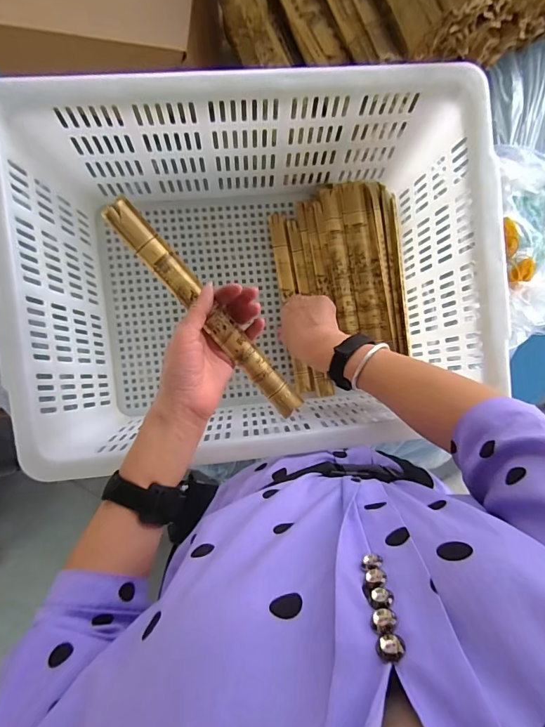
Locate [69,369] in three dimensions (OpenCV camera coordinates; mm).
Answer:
(-244, 10, 506)

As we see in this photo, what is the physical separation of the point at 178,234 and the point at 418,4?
0.385 meters

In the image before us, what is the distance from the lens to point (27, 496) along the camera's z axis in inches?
52.94

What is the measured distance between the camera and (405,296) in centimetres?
61.9

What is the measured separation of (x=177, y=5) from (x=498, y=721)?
2.533 feet

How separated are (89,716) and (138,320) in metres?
0.503

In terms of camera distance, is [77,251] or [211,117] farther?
[77,251]

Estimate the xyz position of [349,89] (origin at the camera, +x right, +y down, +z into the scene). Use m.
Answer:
(0.086, -0.298, 0.478)

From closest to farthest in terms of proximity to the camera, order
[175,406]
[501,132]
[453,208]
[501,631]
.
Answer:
[501,631] < [175,406] < [453,208] < [501,132]

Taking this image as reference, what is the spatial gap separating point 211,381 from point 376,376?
17.2cm

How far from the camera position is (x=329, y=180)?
2.024ft

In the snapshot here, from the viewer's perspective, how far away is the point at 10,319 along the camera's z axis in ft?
1.436

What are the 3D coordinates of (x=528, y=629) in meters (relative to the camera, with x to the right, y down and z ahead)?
(0.104, 0.108, 0.153)

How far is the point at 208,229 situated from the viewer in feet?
2.082

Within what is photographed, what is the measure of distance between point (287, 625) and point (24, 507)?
146.4 centimetres

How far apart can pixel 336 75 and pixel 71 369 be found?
447 millimetres

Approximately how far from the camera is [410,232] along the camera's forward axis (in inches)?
23.79

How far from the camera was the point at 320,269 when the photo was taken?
622 mm

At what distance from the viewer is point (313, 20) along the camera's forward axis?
0.515m

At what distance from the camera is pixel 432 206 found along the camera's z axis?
55.4 cm

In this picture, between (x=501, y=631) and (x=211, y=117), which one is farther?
(x=211, y=117)

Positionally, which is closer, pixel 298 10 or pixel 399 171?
pixel 298 10

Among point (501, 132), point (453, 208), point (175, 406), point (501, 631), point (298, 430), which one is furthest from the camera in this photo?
point (501, 132)
